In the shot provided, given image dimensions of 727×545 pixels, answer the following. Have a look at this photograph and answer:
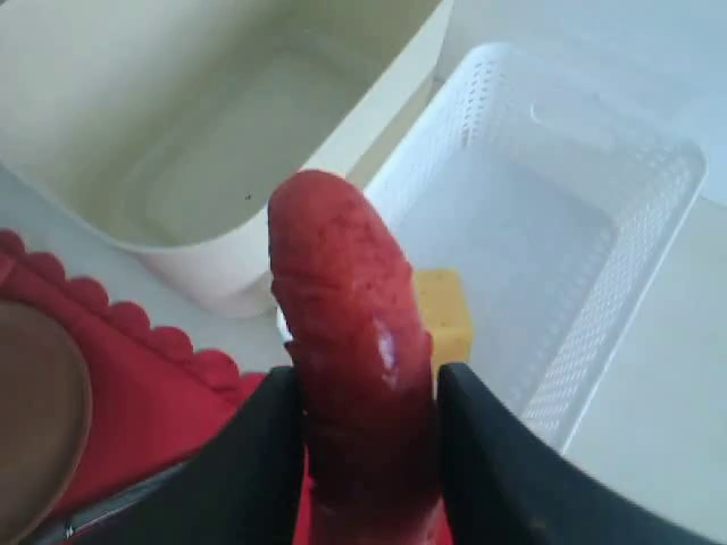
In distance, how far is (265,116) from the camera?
1.386 feet

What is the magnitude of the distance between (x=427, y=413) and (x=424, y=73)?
26.2 cm

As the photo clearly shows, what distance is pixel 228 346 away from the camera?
0.361 metres

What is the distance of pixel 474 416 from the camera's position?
0.093 meters

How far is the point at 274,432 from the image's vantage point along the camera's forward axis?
0.094m

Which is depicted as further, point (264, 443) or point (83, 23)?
point (83, 23)

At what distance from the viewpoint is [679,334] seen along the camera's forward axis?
356 millimetres

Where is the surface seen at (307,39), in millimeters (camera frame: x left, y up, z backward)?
(42, 166, -442)

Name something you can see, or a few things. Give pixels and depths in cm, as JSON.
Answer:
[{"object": "yellow block", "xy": [443, 318], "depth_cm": 32.2}, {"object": "red sausage", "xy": [347, 342], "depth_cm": 9.7}]

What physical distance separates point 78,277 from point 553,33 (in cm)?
34.5

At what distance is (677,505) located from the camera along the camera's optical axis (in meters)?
0.319

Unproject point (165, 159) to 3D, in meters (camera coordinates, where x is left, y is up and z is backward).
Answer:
(0.142, 0.066, -0.408)

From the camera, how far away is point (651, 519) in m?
0.066

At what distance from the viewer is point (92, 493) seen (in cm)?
32.7

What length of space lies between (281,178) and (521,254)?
0.577 ft

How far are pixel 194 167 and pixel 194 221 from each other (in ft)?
0.143

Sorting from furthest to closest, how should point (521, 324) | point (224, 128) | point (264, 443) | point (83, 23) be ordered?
point (224, 128)
point (521, 324)
point (83, 23)
point (264, 443)
